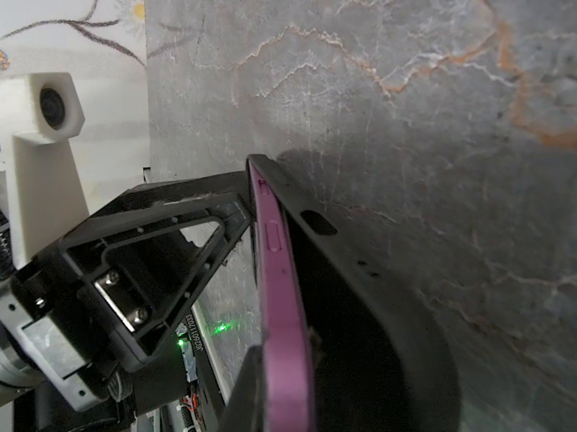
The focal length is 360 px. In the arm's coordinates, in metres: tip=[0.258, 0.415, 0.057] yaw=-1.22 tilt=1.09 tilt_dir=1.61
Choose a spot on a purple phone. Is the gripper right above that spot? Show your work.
Purple phone: at (289, 427)
Spot straight below the gripper: (407, 315)
Error right in the image ~ 0.031 m (as if seen from straight overhead; perspective puts the point's pixel left of the landing spot)
Error up in the image ~ 0.017 m (as if seen from straight overhead; perspective puts the point's pixel below the landing spot)
Image right, in the arm's axes = (cos(yaw), sin(yaw)) = (cos(-1.22), sin(-1.22)) = (0.344, -0.939)
Image up, in the arm's axes = (-sin(yaw), cos(yaw)) = (0.939, 0.344)
Move = error right * image right + error up * image up = 0.031 * (0.344, -0.939) + 0.017 * (0.939, 0.344) = (0.027, -0.023) m
New position = tip + move = (0.258, 0.415) + (0.027, -0.023) = (0.285, 0.392) m
Length of the move = sqrt(0.027**2 + (-0.023)**2) = 0.035 m
Lined up (within 0.02 m)? 0.035 >= 0.02, so no
